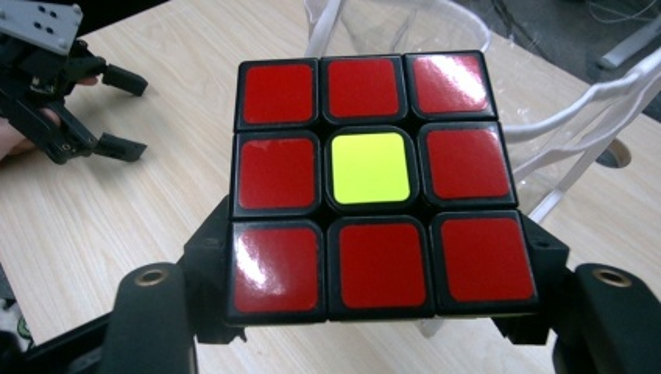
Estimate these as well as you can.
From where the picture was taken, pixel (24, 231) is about 0.30 metres away.
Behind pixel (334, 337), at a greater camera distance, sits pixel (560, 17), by 1.35 metres.
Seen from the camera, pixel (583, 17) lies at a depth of 1.61 metres.
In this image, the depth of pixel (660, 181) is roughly 0.34 metres.
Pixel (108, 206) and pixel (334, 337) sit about 0.24 metres from each other.
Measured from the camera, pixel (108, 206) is 0.32 metres away.
